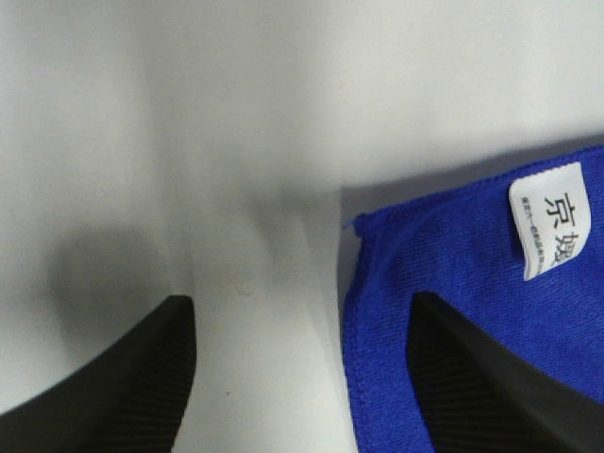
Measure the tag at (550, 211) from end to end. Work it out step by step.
Physical size ~ 2.9 cm
Edges: (543, 172), (561, 263)
Size in the image = sqrt((561 - 543)**2 + (263 - 172)**2) = 93 px
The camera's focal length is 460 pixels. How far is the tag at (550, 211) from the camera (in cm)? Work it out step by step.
Depth = focal length * physical size / size in the image = 460 * 2.9 / 93 = 14.3 cm
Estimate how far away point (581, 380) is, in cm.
17.1
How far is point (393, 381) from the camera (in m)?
0.149
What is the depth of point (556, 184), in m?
0.141
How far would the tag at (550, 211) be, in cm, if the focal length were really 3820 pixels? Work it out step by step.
Depth = focal length * physical size / size in the image = 3820 * 2.9 / 93 = 119.1 cm
